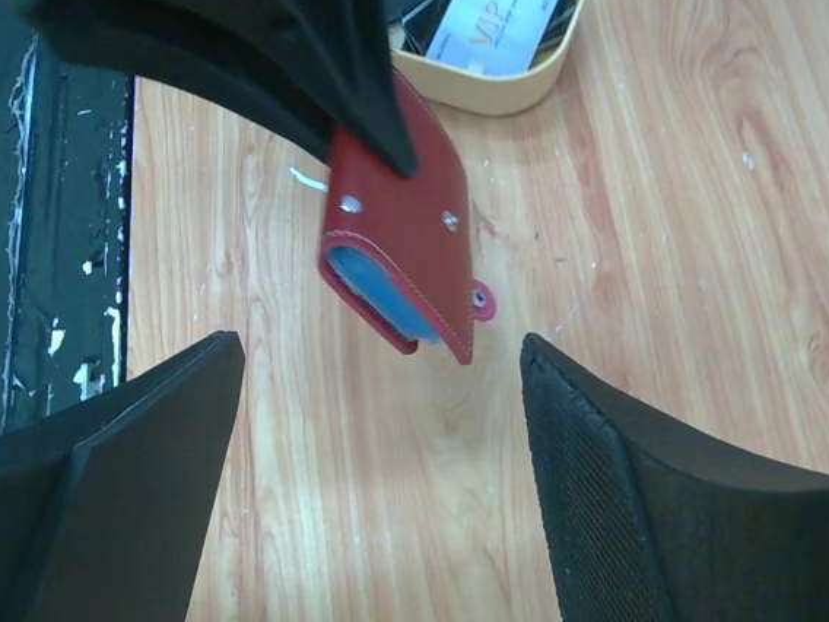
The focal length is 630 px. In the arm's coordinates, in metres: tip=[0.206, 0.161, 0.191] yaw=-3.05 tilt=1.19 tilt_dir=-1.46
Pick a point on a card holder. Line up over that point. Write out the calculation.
Card holder: pixel (393, 243)
Going straight down, the gripper lands at: (405, 420)
Gap right in the image ≈ 0.003 m
Gap up in the image ≈ 0.042 m
Image right, in the arm's axes = (cos(yaw), sin(yaw)) = (cos(-3.05), sin(-3.05)) = (-0.996, -0.091)
Image up, in the arm's axes = (-sin(yaw), cos(yaw)) = (0.091, -0.996)
Move = gap right × image right + gap up × image up = 0.003 × (-0.996, -0.091) + 0.042 × (0.091, -0.996) = (0.001, -0.042) m
New position = tip + move = (0.206, 0.161) + (0.001, -0.042) = (0.207, 0.119) m
Length of the move = √(0.001² + (-0.042)²) = 0.042 m
Already lined up (within 0.02 m)? 0.042 ≥ 0.02, so no
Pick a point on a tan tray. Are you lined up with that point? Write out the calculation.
Tan tray: pixel (448, 85)
Going straight down, the gripper lands at: (405, 420)
Gap right in the image ≈ 0.025 m
Gap up in the image ≈ 0.174 m
Image right, in the arm's axes = (cos(yaw), sin(yaw)) = (cos(-3.05), sin(-3.05)) = (-0.996, -0.091)
Image up, in the arm's axes = (-sin(yaw), cos(yaw)) = (0.091, -0.996)
Move = gap right × image right + gap up × image up = 0.025 × (-0.996, -0.091) + 0.174 × (0.091, -0.996) = (-0.009, -0.176) m
New position = tip + move = (0.206, 0.161) + (-0.009, -0.176) = (0.197, -0.015) m
Length of the move = √((-0.009)² + (-0.176)²) = 0.176 m
Lined up (within 0.02 m)? 0.176 ≥ 0.02, so no
